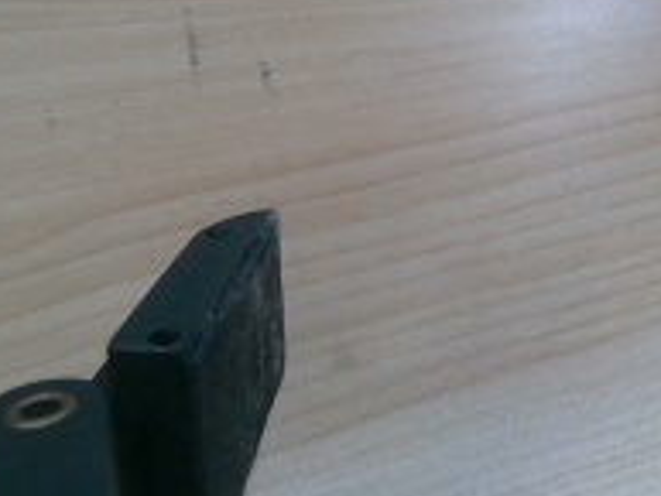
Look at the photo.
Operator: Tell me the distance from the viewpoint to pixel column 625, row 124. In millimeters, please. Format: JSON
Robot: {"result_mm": 217}
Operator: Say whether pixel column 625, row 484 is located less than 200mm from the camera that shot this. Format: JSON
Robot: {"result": true}
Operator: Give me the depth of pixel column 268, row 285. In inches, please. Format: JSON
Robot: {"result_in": 3.9}
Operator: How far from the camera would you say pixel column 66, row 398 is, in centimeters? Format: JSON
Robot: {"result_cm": 7.2}
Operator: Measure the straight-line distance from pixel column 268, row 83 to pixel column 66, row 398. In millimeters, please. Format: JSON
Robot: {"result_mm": 170}
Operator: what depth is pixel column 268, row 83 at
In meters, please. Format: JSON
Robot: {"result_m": 0.229}
